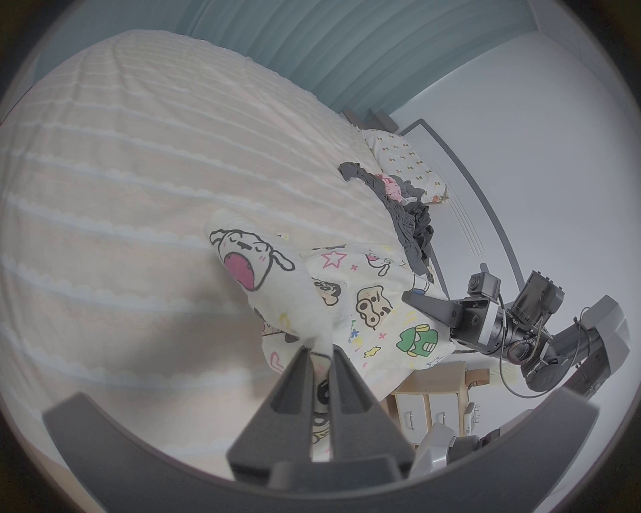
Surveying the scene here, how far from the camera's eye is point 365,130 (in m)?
1.037

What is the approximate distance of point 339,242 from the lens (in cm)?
37.4

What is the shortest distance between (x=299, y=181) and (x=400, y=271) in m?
0.294

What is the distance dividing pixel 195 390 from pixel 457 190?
134.2 centimetres

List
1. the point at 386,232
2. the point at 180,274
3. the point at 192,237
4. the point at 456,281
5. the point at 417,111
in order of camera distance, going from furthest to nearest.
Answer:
the point at 417,111, the point at 456,281, the point at 386,232, the point at 192,237, the point at 180,274

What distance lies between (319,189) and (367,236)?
0.183 m

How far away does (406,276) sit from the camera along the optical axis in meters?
0.181

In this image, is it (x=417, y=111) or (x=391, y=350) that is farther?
(x=417, y=111)

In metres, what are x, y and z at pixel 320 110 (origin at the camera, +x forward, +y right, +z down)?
(0.758, 0.008, -0.782)

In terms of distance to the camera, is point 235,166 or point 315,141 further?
point 315,141

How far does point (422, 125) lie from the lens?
104.3 centimetres

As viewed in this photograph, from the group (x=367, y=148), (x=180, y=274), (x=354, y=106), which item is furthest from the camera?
(x=354, y=106)

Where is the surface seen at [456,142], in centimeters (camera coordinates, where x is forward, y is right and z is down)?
(86.4, 95.5, -79.2)

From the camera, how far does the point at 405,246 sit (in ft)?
2.153

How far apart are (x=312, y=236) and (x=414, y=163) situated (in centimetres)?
106.6

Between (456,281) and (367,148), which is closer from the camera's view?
(456,281)

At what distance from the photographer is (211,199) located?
216mm

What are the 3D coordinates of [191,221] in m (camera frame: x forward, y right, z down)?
(0.187, -0.163, -0.044)

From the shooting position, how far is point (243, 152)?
0.958ft

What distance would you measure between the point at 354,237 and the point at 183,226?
1.156ft

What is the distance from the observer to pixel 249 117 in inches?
13.66

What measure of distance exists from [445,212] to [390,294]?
1057 millimetres

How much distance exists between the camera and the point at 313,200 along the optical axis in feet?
1.218
